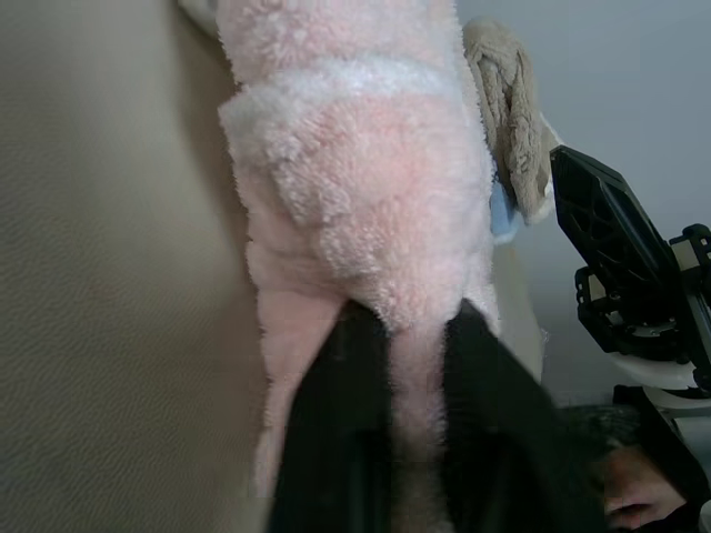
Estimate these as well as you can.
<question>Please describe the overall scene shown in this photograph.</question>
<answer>A gripper with dark fingers is positioned at a soft, fluffy cloth that lies on a textured surface. Further fabric items are visible behind it, and a second black robotic device appears at the right. Part of a person's hand can be seen near the lower right corner.</answer>
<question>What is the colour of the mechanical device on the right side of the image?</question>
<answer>The mechanical device is mainly black.</answer>
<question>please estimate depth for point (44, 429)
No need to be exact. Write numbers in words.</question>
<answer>Eighty millimetres</answer>
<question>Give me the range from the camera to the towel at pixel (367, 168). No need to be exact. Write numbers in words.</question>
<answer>Seventy-one millimetres</answer>
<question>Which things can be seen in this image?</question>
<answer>The image shows fluffy cloths, dark gripper fingers, a textured surface, a black mechanical device and part of a hand.</answer>
